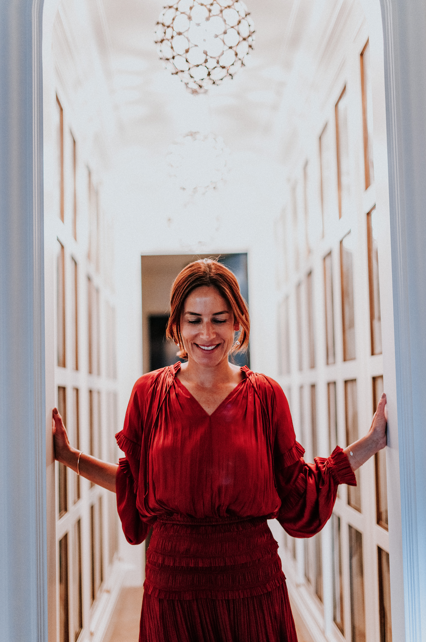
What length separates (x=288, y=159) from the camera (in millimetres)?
3760

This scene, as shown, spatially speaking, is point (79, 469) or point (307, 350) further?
point (307, 350)

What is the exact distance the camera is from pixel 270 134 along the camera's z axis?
3719mm

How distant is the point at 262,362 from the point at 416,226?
3.18m

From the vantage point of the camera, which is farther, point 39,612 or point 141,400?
point 141,400

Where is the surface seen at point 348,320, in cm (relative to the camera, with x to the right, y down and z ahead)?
(51, 0, 230)

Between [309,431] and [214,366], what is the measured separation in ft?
6.20

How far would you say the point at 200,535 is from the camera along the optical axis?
159 centimetres

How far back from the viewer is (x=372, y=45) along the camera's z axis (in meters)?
1.48

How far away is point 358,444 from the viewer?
157 cm

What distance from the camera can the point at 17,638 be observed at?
125 cm

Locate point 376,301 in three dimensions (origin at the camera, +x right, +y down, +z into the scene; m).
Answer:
(0.51, -0.06, 1.92)

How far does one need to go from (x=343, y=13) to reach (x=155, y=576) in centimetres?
192

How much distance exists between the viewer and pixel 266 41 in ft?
8.70

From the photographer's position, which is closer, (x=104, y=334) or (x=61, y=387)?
(x=61, y=387)

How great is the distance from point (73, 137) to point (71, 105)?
0.47 ft

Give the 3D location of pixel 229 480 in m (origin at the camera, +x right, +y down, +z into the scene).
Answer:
(0.04, 0.41, 1.57)

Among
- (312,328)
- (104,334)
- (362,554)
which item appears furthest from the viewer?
(104,334)

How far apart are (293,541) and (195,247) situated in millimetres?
1994

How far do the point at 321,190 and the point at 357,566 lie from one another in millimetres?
1605

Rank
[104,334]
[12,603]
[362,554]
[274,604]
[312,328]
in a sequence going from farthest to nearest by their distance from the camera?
[104,334] > [312,328] > [362,554] > [274,604] > [12,603]

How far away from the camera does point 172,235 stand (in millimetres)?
4355

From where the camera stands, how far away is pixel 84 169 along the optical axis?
10.2 ft
